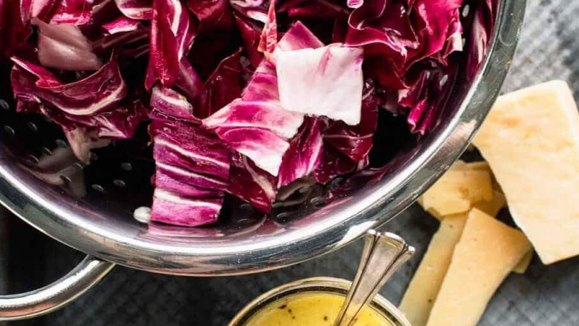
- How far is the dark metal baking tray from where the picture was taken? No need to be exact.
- That's 68 cm.
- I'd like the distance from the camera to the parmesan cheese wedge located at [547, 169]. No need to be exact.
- 67 cm.
